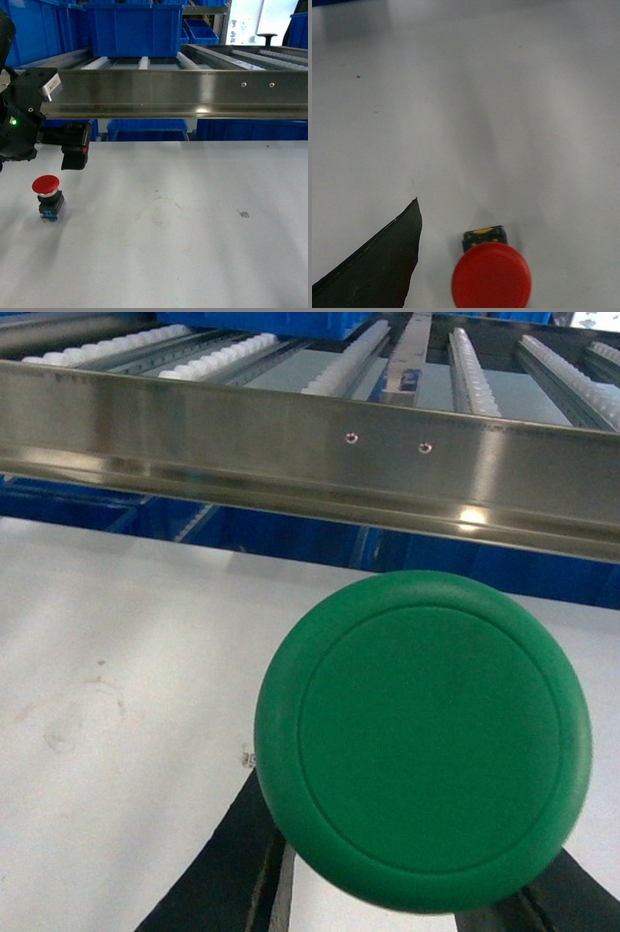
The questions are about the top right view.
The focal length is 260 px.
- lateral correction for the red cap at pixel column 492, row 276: Left
